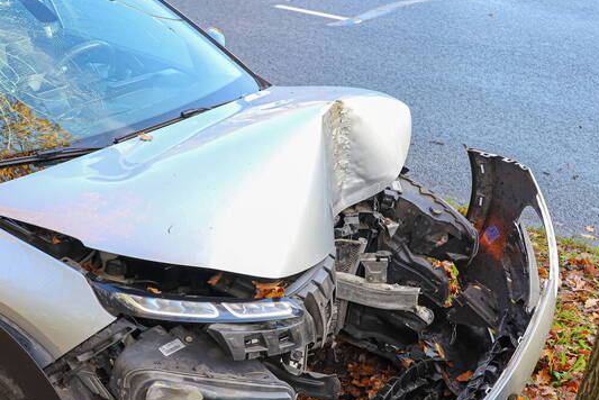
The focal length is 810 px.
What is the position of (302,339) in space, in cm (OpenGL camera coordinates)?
(1, -42, -243)

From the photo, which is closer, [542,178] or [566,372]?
[566,372]

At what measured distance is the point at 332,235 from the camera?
268 centimetres

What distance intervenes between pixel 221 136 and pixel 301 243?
0.58 m

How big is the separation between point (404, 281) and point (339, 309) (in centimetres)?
45

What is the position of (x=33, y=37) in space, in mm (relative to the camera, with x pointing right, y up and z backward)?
(-1087, 661, -3277)

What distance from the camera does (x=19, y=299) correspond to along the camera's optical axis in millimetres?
2366

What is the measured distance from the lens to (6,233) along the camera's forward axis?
2459 millimetres

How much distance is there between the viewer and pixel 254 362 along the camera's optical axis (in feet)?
7.80

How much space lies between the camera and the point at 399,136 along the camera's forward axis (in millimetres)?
3204

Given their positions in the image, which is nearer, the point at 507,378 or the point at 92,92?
the point at 507,378

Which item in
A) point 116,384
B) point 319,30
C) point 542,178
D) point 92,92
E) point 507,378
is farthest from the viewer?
point 319,30

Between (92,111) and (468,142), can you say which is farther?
(468,142)

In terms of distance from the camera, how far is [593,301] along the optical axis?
14.9ft

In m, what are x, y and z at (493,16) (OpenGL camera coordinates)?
(2.24, 2.11, -9.63)

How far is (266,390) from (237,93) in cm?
160

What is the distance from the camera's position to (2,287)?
2.39 meters

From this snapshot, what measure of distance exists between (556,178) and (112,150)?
3941mm

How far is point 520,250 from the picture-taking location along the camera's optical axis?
3321 mm

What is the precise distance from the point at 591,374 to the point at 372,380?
3.34 feet

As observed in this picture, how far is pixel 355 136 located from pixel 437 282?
0.78 metres

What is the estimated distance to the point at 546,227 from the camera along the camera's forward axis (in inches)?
126

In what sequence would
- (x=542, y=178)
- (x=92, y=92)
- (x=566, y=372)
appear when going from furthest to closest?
1. (x=542, y=178)
2. (x=566, y=372)
3. (x=92, y=92)
